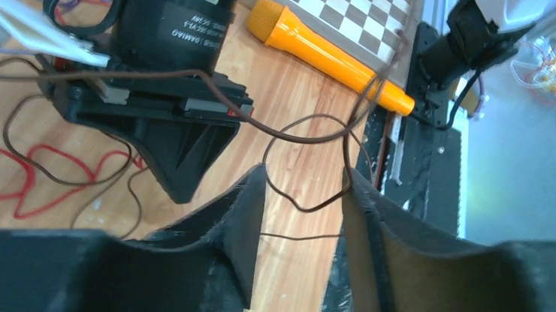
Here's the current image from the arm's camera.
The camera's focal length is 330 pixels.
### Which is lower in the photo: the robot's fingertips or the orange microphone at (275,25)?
the robot's fingertips

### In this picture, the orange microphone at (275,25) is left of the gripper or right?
left

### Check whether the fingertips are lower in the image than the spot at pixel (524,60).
yes

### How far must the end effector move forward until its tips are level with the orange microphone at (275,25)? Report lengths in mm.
233 mm

